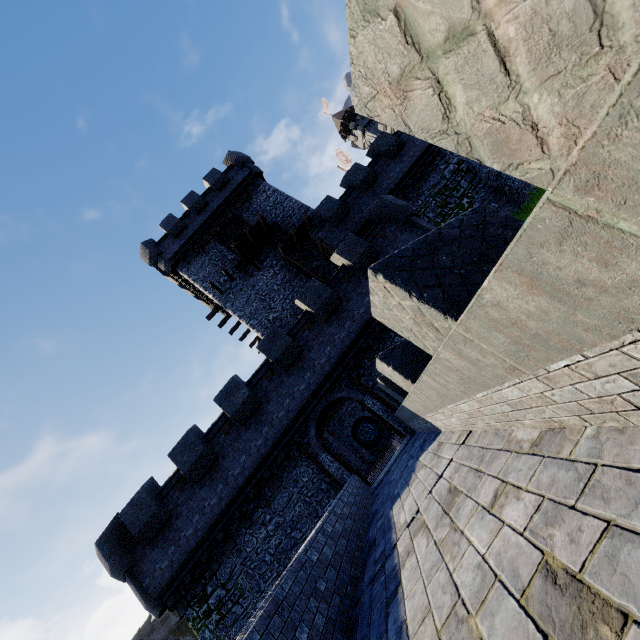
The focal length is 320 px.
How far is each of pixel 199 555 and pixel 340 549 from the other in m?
10.4

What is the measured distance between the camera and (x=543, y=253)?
1.17 m

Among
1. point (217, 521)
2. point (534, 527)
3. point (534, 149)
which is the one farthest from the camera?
point (217, 521)

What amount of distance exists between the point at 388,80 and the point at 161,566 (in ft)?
57.4

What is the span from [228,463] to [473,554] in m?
13.4

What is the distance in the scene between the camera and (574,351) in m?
1.53

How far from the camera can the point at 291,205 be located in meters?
24.3

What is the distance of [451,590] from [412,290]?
2.37m

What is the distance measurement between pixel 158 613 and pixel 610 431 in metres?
17.2

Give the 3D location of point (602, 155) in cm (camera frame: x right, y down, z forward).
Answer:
(70, -41, 79)

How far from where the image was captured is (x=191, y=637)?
4897 cm

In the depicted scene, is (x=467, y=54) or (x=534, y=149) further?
(x=534, y=149)

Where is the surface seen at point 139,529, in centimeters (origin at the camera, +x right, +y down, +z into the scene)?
(-745, 865, 1321)

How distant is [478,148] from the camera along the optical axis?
4.31 ft

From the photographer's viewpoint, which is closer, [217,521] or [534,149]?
[534,149]

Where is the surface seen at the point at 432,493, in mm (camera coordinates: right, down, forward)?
(1618, 2495, 4602)

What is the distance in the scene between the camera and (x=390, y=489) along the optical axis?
8805 mm

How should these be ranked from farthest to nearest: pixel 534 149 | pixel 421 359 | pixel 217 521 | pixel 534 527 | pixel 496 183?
pixel 496 183 → pixel 217 521 → pixel 421 359 → pixel 534 527 → pixel 534 149

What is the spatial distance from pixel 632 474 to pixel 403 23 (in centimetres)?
217

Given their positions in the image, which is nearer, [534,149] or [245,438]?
[534,149]

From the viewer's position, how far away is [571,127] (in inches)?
40.9

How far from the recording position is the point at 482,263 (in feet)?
9.68

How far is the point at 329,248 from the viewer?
19.8 m
